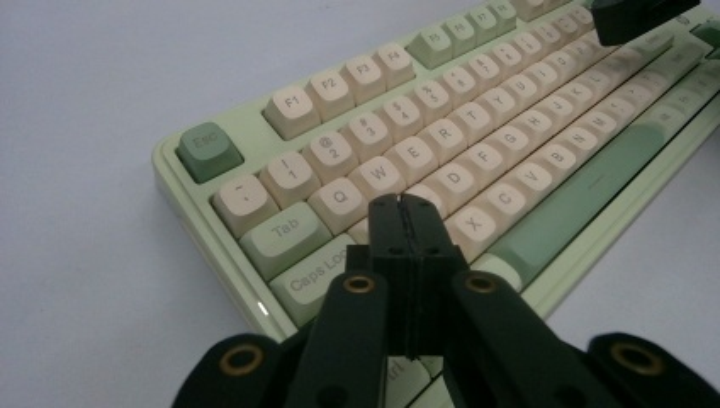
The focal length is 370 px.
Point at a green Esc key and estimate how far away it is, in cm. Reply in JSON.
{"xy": [208, 153], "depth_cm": 13.3}
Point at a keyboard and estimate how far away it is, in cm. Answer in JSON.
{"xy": [528, 124], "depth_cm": 16.8}
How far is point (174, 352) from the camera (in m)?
0.13
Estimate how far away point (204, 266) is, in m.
0.15
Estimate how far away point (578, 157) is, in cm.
16.3
